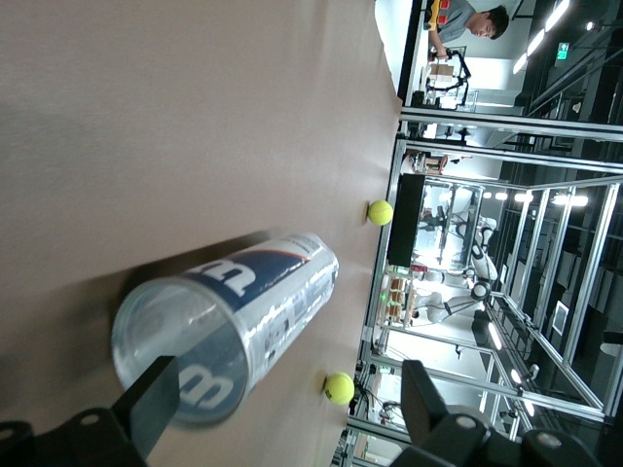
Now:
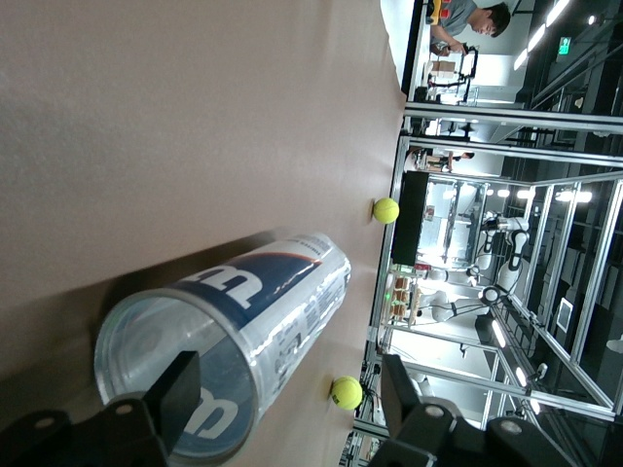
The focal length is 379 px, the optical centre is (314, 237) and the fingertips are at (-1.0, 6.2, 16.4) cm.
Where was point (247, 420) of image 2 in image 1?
[240, 392]
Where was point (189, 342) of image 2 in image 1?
[189, 329]
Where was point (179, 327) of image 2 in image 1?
[183, 313]
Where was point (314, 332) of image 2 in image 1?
[302, 321]
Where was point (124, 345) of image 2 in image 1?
[137, 326]
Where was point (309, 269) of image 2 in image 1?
[299, 266]
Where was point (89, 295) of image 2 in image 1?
[109, 282]
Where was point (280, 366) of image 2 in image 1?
[269, 346]
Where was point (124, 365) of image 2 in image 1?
[136, 343]
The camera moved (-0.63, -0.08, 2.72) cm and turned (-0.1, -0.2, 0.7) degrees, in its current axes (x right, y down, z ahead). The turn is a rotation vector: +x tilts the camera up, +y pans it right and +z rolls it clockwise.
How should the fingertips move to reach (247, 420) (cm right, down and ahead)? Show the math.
In image 1: (240, 392)
Lens distortion: small
Corrected for the turn = (240, 392) rotated by (0.1, 0.2, -0.7) degrees = (243, 392)
Shift in y = 392 − 420 = -28 px
Pixels from centre = 392 − 237 = 155 px
Depth = (focal length × move down − pixels from centre × move ahead) / shift = (379 × (-0.08) − 155 × 2.72) / (-28) = (-30.32 − 421.6) / (-28) = -451.92 / (-28) = 16.1 cm
Right of the camera = (x − centre x) × depth / focal length = (247 − 314) × 16.1 / 379 = -2.8 cm
Down from the camera = (y − centre y) × depth / focal length = (420 − 237) × 16.1 / 379 = 7.8 cm
From the fingertips = (right, down, depth) − fingertips = (-2.8, 7.8, 16.1) − (-1.0, 6.2, 16.4) = (-1.8, 1.6, -0.3) cm
Between the fingers? maybe
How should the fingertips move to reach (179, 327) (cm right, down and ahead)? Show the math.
In image 1: (183, 313)
Lens distortion: small
Corrected for the turn = (183, 313) rotated by (0.1, 0.2, -0.7) degrees = (185, 314)
Shift in y = 314 − 327 = -13 px
Pixels from centre = 314 − 237 = 77 px
Depth = (focal length × move down − pixels from centre × move ahead) / shift = (379 × (-0.08) − 77 × 2.72) / (-13) = (-30.32 − 209.44) / (-13) = -239.76 / (-13) = 18.4 cm
Right of the camera = (x − centre x) × depth / focal length = (179 − 314) × 18.4 / 379 = -6.6 cm
Down from the camera = (y − centre y) × depth / focal length = (327 − 237) × 18.4 / 379 = 4.4 cm
From the fingertips = (right, down, depth) − fingertips = (-6.6, 4.4, 18.4) − (-1.0, 6.2, 16.4) = (-5.6, -1.8, 2.0) cm
Between the fingers? no
